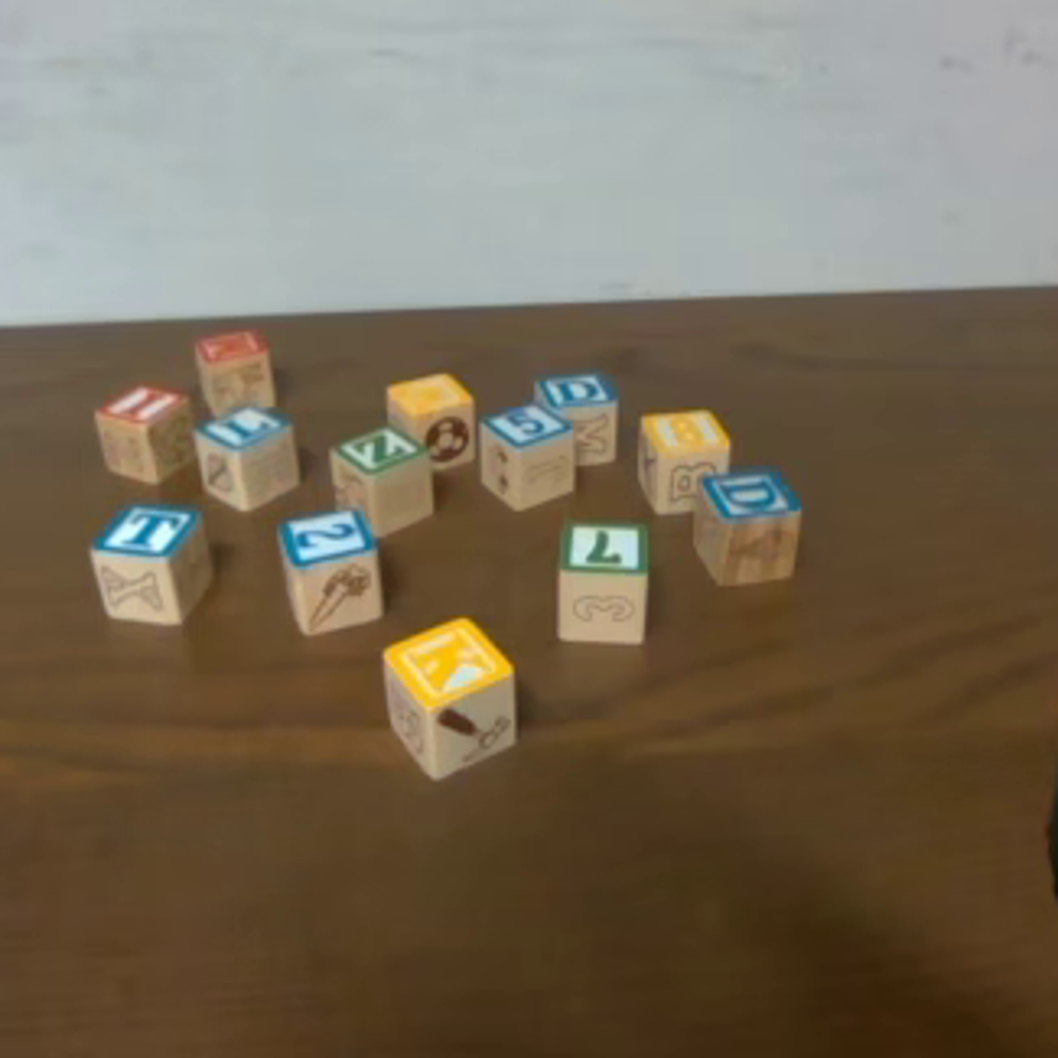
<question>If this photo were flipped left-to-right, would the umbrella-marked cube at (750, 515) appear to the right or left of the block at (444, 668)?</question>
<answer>left</answer>
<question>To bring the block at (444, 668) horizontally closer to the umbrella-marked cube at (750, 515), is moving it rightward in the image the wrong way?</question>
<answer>no</answer>
